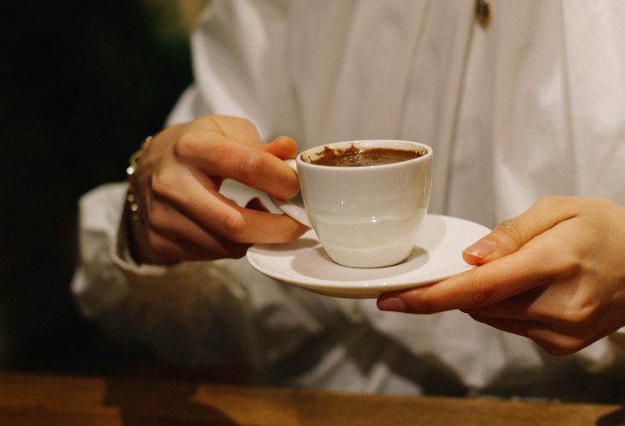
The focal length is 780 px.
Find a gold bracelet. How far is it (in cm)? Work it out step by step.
Pixel: (131, 188)
Edges: (133, 221), (147, 137)
Apparent size = √((147 − 133)² + (221 − 137)²) = 85 px
Actual size ≈ 5.3 cm
Distance from the camera = focal length × actual size ÷ apparent size = 780 × 5.3 ÷ 85 = 48.6 cm
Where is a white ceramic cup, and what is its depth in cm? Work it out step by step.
Pixel: (364, 204)
Edges: (276, 204), (426, 204)
Apparent size = 426 − 276 = 150 px
Actual size ≈ 7.0 cm
Distance from the camera = focal length × actual size ÷ apparent size = 780 × 7.0 ÷ 150 = 36.4 cm
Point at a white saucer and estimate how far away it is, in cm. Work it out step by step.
Pixel: (375, 280)
Edges: (255, 268), (488, 231)
Apparent size = √((488 − 255)² + (268 − 231)²) = 236 px
Actual size ≈ 11.4 cm
Distance from the camera = focal length × actual size ÷ apparent size = 780 × 11.4 ÷ 236 = 37.7 cm
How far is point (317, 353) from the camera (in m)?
0.577
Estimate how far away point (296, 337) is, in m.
0.572
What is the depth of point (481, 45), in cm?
47.6
